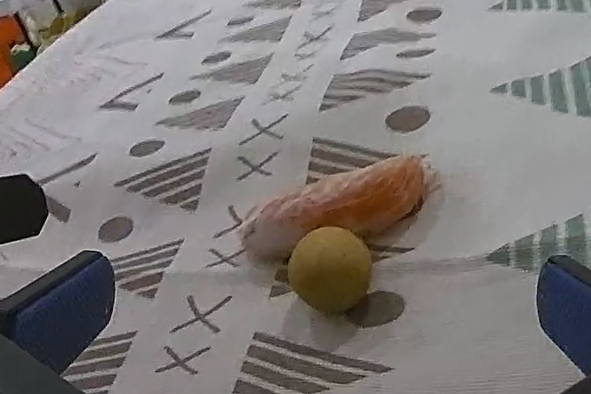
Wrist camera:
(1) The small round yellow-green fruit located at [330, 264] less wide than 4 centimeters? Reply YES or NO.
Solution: YES
